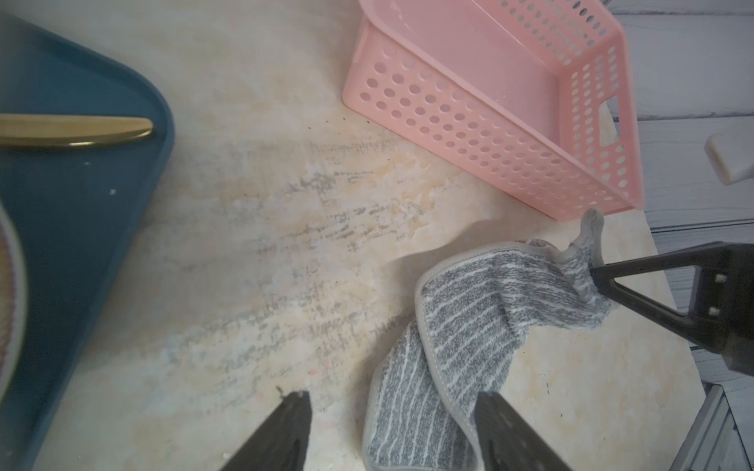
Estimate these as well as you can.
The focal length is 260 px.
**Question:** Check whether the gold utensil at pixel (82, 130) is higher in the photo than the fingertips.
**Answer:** yes

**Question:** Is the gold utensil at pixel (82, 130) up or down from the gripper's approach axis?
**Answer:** up

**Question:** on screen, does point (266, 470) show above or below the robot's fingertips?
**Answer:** below

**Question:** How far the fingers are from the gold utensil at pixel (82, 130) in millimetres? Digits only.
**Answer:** 199

